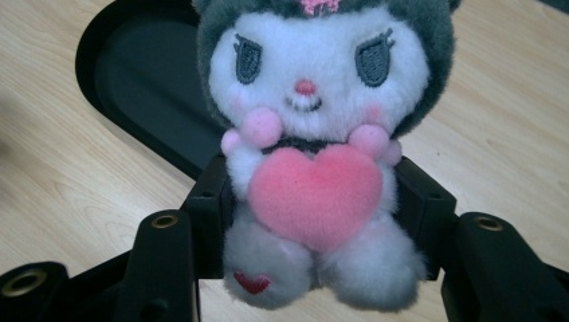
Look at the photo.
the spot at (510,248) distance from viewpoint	6 cm
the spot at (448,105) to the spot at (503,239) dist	28 cm
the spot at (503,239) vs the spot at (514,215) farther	the spot at (514,215)
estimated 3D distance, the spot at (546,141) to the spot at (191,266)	37 cm
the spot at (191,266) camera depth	5 cm
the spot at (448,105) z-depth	30 cm
